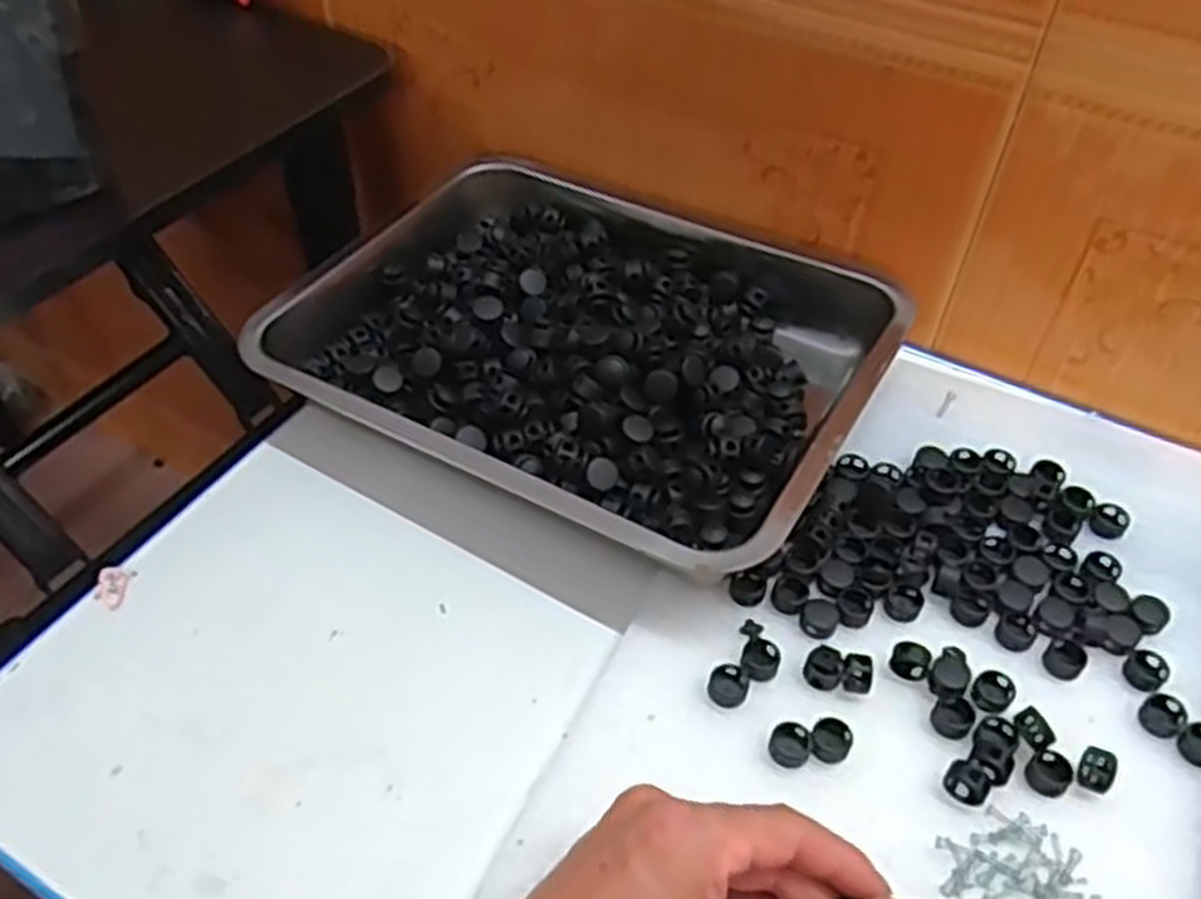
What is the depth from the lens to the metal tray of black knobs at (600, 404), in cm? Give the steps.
Edge pixels: (266, 305), (785, 541)
True size across the line of sight ≈ 31.8 cm
Size in pixels = √((785 - 266)² + (541 - 305)²) = 570 px
Focal length ≈ 990 px
Distance from the camera = focal length · true size / size in pixels = 990 · 31.8 / 570 = 55.2 cm
